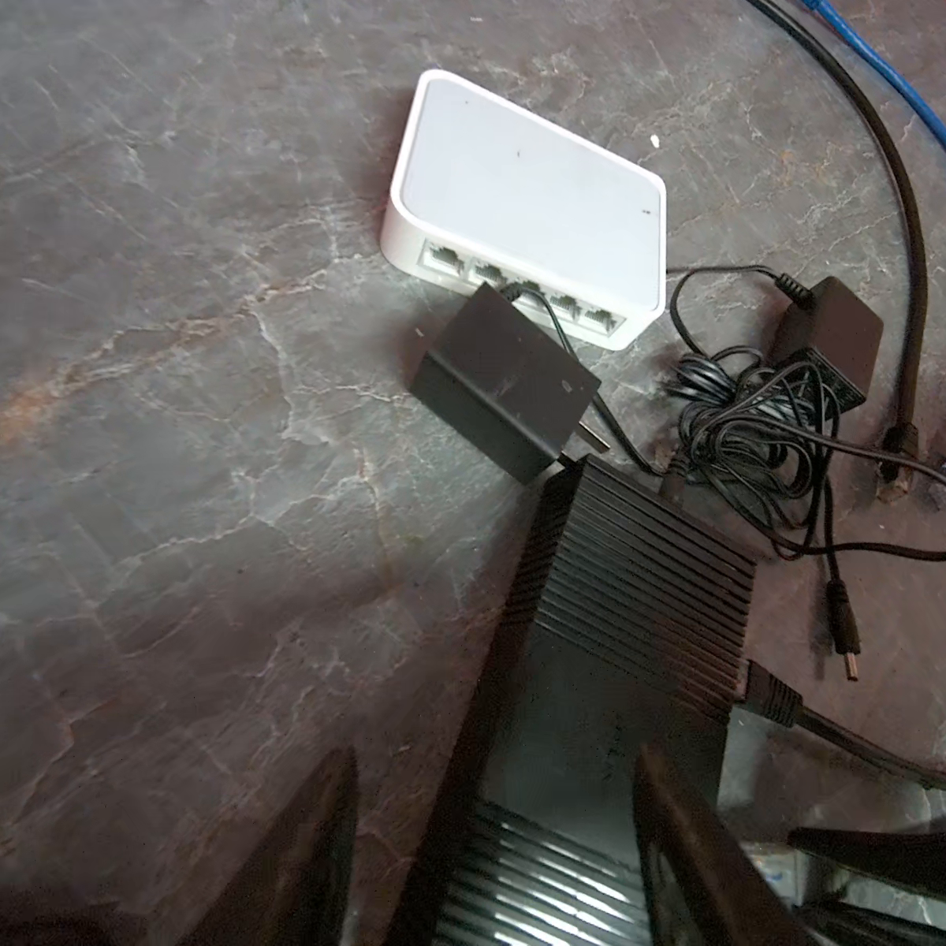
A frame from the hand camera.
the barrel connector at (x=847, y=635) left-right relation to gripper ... Right
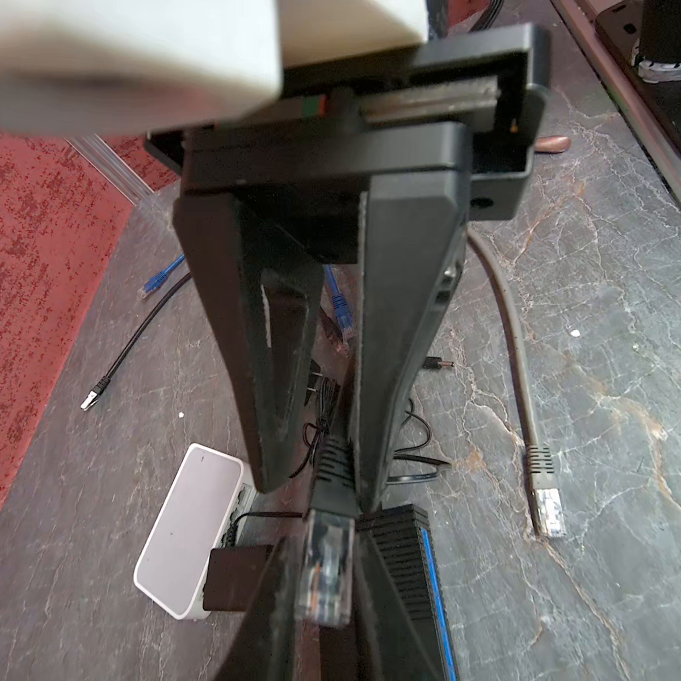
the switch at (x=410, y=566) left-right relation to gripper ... Right
